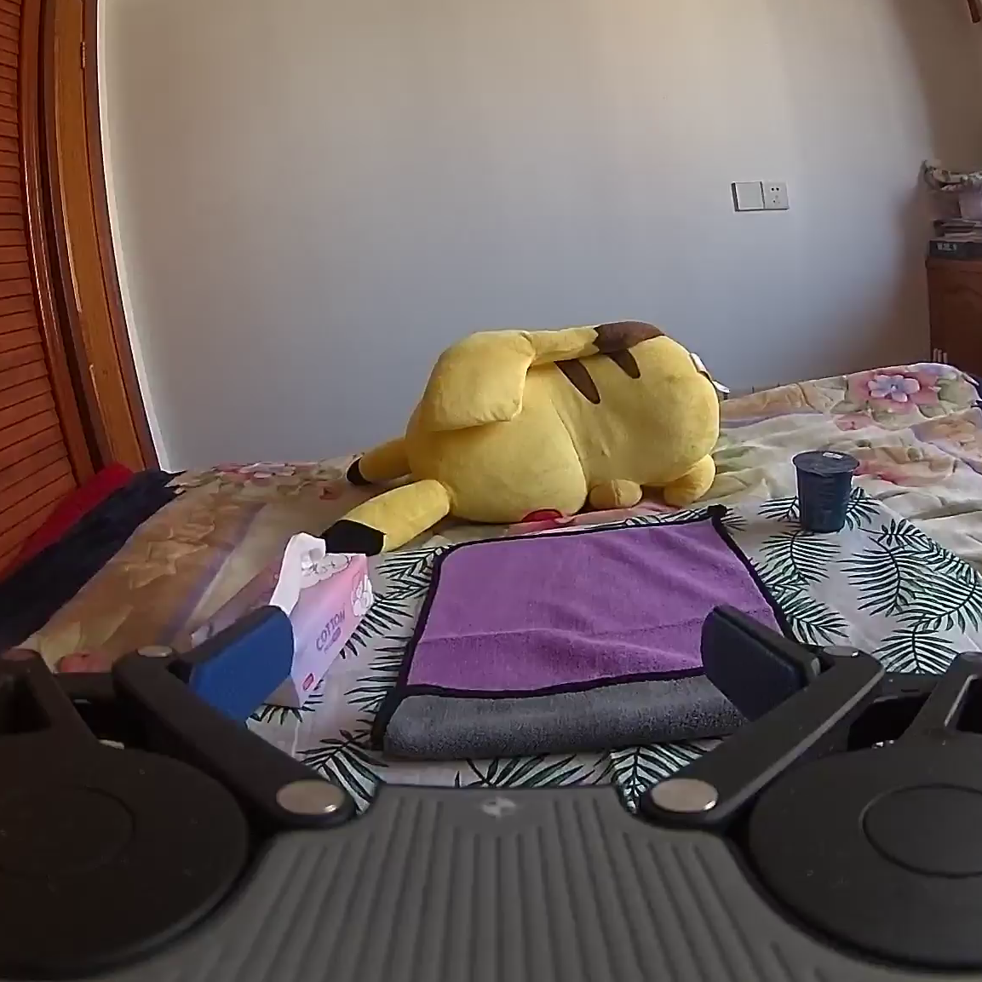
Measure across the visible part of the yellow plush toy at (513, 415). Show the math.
Real size ≈ 22.2 cm
Edges: (500, 331), (529, 514)
Apparent size = √((529 - 500)² + (514 - 331)²) = 185 px
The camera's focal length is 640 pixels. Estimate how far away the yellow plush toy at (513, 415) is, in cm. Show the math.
Depth = focal length × real size / apparent size = 640 × 22.2 / 185 = 76.8 cm
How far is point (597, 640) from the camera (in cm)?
45.5
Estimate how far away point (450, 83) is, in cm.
153.9
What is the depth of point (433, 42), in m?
1.497
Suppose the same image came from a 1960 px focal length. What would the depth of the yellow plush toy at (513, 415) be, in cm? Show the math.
Depth = focal length × real size / apparent size = 1960 × 22.2 / 185 = 235.2 cm
